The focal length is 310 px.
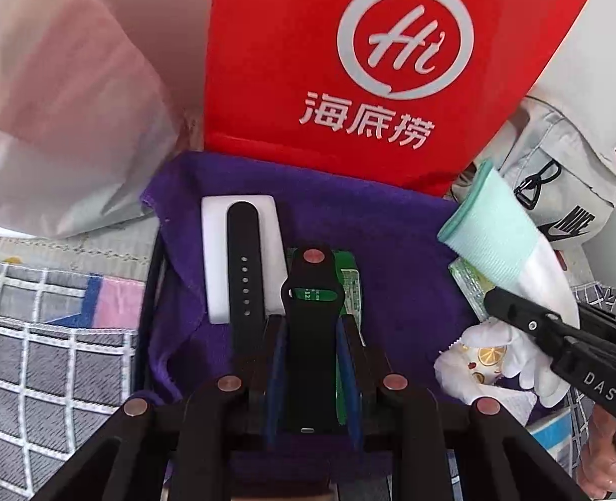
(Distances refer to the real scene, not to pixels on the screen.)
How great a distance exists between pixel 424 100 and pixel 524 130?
0.13 meters

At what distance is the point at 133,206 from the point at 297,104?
5.21 inches

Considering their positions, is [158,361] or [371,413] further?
[158,361]

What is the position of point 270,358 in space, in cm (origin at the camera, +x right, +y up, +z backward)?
(-1.2, -3.3, -9.1)

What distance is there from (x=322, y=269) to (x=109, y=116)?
0.14 meters

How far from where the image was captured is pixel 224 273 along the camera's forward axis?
17.4 cm

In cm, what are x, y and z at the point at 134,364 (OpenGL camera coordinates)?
(-9.2, -6.1, -13.6)

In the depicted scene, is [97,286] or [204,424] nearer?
[204,424]

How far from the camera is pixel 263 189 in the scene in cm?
22.5

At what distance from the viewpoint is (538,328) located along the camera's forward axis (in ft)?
0.45

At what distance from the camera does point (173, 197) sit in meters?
0.18

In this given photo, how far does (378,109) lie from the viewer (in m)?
0.19

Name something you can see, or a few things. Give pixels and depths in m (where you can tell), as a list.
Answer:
- red paper bag (365, 22): 0.133 m
- checked grey blanket (14, 349)
- white plastic bag (39, 73)
- white box (219, 263): 0.175 m
- glove (496, 228): 0.165 m
- black watch strap (246, 282): 0.174 m

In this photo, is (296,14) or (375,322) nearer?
(296,14)

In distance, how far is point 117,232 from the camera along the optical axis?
0.20 metres

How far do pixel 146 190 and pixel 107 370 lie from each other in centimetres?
11.9

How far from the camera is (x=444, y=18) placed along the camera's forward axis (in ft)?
0.41

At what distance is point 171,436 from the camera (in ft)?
0.20
